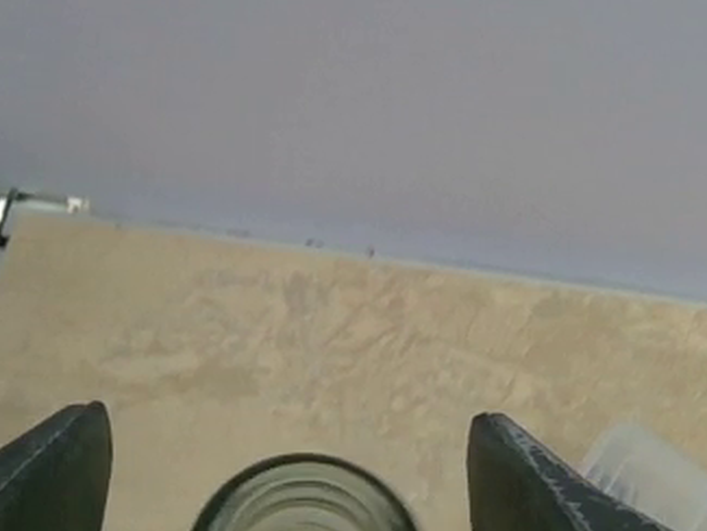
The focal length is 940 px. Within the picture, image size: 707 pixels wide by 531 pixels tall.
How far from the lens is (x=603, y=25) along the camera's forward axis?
36.3 centimetres

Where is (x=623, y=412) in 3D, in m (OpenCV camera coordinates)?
(0.130, 0.071, 0.456)

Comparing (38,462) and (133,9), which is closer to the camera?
(38,462)

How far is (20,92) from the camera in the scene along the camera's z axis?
43.1 cm

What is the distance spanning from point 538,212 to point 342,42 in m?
0.138

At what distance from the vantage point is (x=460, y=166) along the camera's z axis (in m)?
0.441

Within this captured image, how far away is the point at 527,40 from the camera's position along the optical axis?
1.227 feet

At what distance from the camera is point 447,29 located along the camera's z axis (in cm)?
37.4

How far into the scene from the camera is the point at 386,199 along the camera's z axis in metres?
0.466

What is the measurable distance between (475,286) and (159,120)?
0.179m

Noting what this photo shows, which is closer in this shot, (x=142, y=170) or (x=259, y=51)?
(x=259, y=51)

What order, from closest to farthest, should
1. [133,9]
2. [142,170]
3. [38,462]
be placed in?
1. [38,462]
2. [133,9]
3. [142,170]

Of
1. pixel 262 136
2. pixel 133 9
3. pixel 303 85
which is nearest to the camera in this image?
pixel 133 9

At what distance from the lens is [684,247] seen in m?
0.471

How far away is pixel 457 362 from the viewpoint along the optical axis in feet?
1.513

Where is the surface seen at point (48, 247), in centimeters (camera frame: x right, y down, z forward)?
(-15.5, -0.9, 47.3)

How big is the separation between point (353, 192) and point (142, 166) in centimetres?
10.6

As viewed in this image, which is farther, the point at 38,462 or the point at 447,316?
the point at 447,316

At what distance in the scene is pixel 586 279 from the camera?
497 millimetres

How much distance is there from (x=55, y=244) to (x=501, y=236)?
22.7cm

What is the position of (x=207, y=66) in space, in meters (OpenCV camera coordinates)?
(-0.063, -0.086, 0.405)

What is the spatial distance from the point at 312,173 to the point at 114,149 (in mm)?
97

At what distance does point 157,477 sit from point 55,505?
1.026 feet
